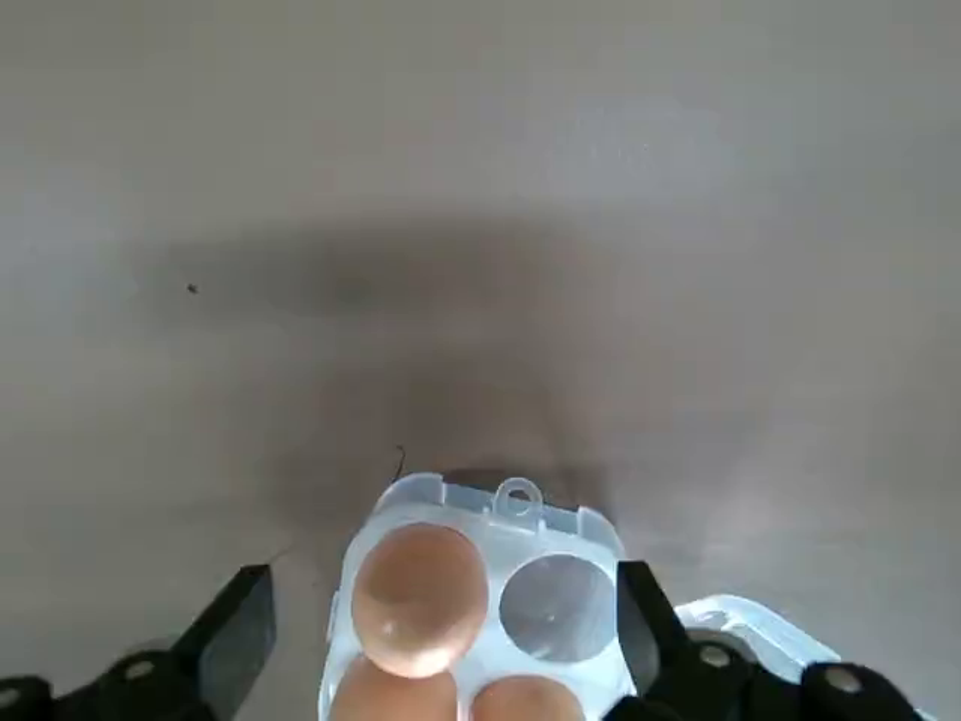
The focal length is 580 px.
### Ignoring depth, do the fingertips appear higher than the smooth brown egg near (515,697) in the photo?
Yes.

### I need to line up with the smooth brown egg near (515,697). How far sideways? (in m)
right 0.020

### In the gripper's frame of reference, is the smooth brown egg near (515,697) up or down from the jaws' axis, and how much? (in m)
down 0.062

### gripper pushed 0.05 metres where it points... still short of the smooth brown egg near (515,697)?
No.

